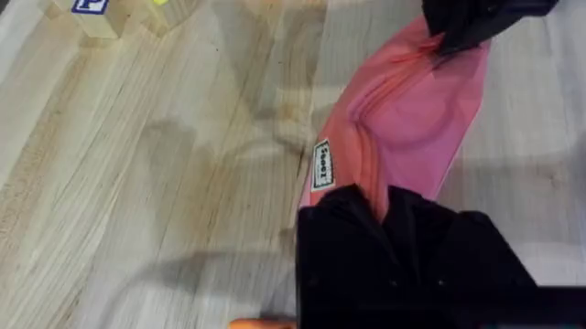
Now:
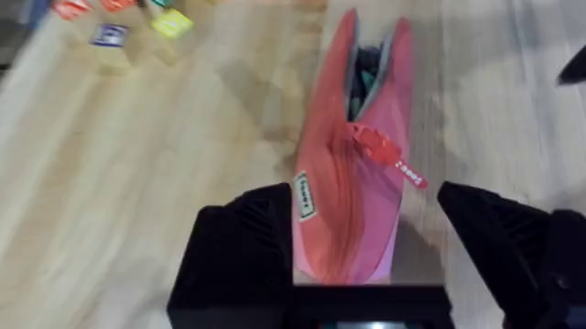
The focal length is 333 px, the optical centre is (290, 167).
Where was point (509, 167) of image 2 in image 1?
[533, 148]
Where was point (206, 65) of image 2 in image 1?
[199, 36]
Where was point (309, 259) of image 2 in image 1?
hidden
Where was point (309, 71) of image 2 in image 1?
[313, 43]
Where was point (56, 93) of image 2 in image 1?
[33, 68]
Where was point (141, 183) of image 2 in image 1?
[128, 167]
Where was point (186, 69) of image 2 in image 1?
[176, 41]
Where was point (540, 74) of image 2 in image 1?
[567, 45]
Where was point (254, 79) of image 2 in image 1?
[251, 51]
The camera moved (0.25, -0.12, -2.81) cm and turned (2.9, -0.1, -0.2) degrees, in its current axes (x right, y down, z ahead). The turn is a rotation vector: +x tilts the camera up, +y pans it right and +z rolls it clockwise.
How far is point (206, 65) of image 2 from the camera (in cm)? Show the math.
Match in image 1: (199, 36)
Lens distortion: small
With the camera's turn undone = (199, 36) rotated by (-2.9, 0.1, 0.2) degrees = (202, 55)
Parallax in y = 55 - 65 = -10 px
Pixels from centre = 55 - 167 = -112 px
Depth = (focal length * move down - pixels from centre * move ahead) / parallax = (333 * (-0.12) - (-112) * (-2.81)) / (-10) = (-39.96 - 314.72) / (-10) = -354.68 / (-10) = 35.5 cm
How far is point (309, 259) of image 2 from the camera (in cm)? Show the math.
Match in image 1: hidden, so can't triangulate
Depth by eye ≈ 25.5 cm
